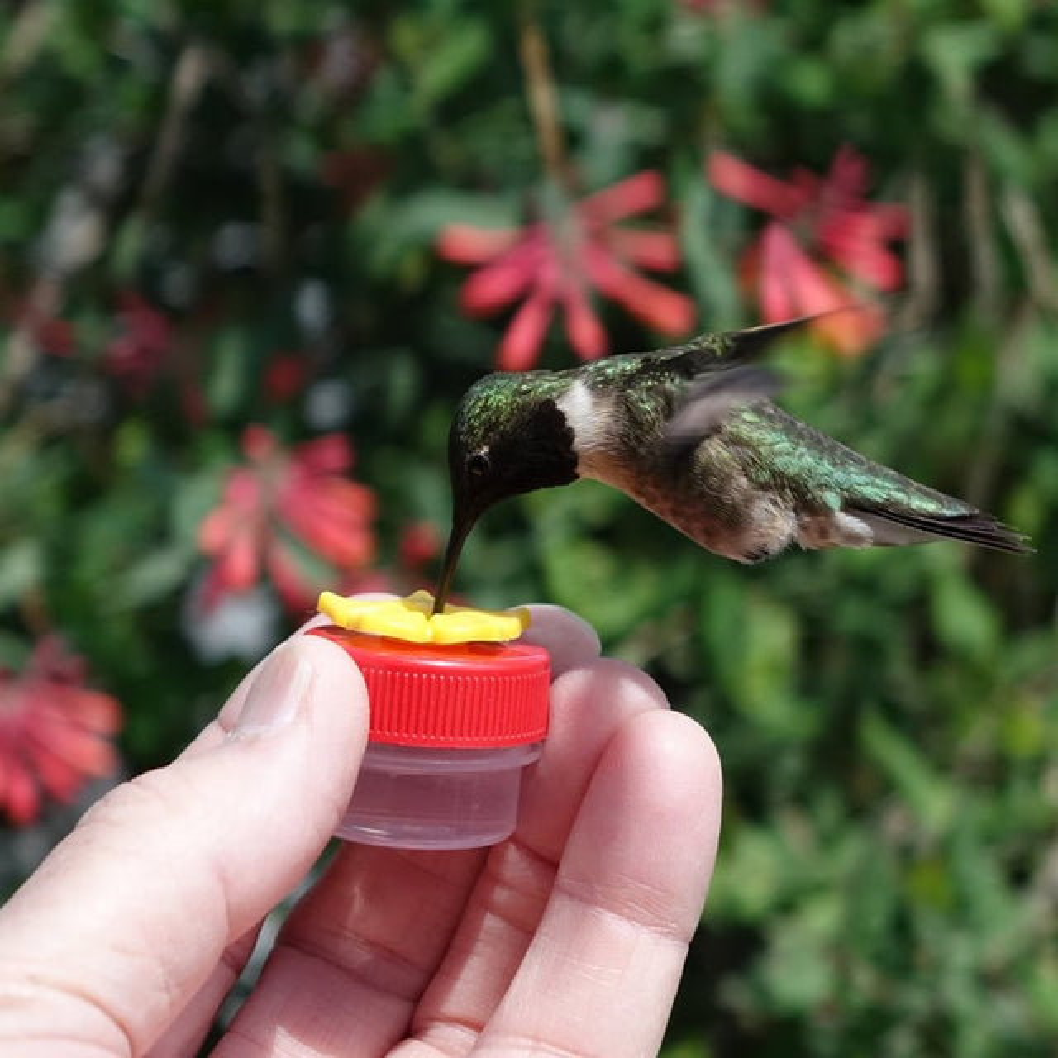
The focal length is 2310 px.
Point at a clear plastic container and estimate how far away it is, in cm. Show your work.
Position in the image: (443, 739)
Edge pixels: (407, 847), (476, 643)
Size in pixels = √((476 − 407)² + (847 − 643)²) = 215 px
Physical size ≈ 2.5 cm
Distance = focal length × physical size / size in pixels = 2310 × 2.5 / 215 = 26.9 cm
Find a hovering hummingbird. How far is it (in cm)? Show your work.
Position in the image: (693, 453)
Edge pixels: (455, 419), (1025, 543)
Size in pixels = √((1025 − 455)² + (543 − 419)²) = 583 px
Physical size ≈ 7.7 cm
Distance = focal length × physical size / size in pixels = 2310 × 7.7 / 583 = 30.5 cm
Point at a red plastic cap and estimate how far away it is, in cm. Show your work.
Position in the image: (450, 690)
Edge pixels: (309, 633), (548, 705)
Size in pixels = √((548 − 309)² + (705 − 633)²) = 250 px
Physical size ≈ 2.8 cm
Distance = focal length × physical size / size in pixels = 2310 × 2.8 / 250 = 25.9 cm
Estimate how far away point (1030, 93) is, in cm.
43.7
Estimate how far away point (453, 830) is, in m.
0.281
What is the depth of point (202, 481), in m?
0.381
